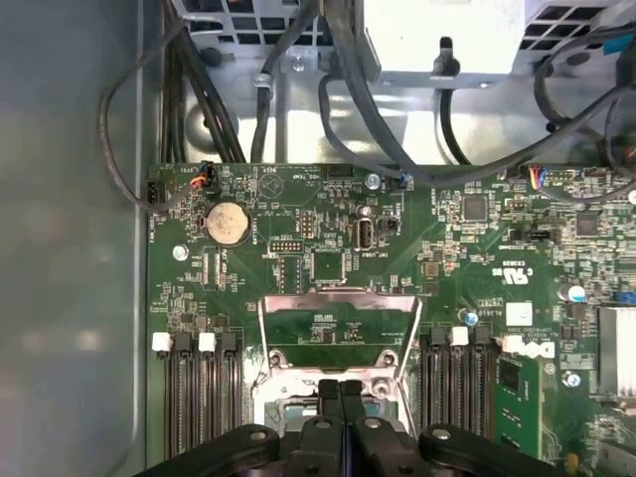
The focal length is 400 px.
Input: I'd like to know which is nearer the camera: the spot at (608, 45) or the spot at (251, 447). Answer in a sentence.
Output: Of the spot at (608, 45) and the spot at (251, 447), the camera is closer to the spot at (251, 447).
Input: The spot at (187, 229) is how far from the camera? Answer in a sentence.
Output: By my estimate, the spot at (187, 229) is 19.3 centimetres from the camera.
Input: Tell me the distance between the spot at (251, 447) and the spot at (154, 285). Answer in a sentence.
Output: The estimated distance from the spot at (154, 285) to the spot at (251, 447) is 11.6 centimetres.
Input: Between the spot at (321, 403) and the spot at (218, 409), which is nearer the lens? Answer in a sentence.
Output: Comparing how far the spot at (218, 409) and the spot at (321, 403) are from the camera, the nearer is the spot at (321, 403).
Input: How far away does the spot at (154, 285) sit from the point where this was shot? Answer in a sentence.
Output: The camera's distance to the spot at (154, 285) comes out to 19.2 centimetres.
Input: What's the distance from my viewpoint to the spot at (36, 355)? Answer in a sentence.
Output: The camera depth at the spot at (36, 355) is 11.5 centimetres.
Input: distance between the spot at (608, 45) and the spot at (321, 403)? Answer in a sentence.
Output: The distance separating the spot at (608, 45) and the spot at (321, 403) is roughly 21.4 centimetres.
